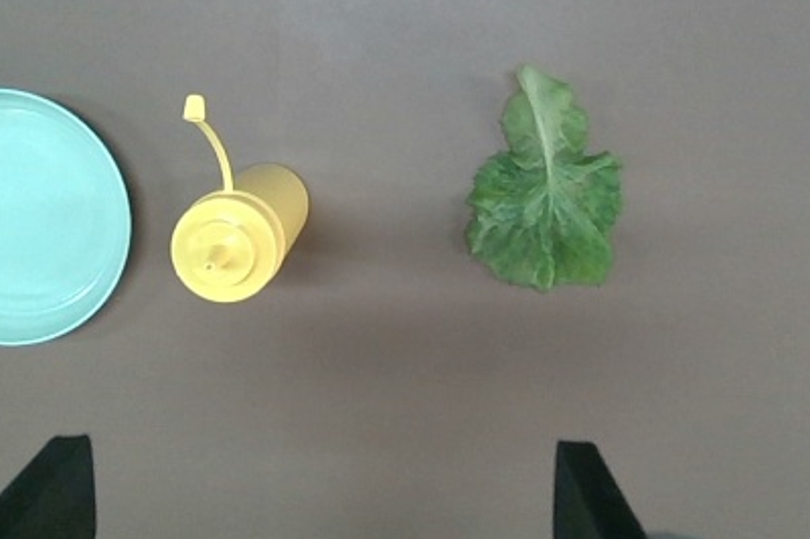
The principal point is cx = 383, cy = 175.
**Report the 3D vector pointing from the gripper's fingertips to the yellow squeeze bottle. Axes: x forward, y left, z up. Units: centimeters.**
(27.0, 7.3, 2.5)

**If the gripper had to move its fingertip point to the lettuce, what x, y, z displacement in centimeters along the camera axes (x forward, y left, z up) would that be?**
(42.2, -13.3, 4.0)

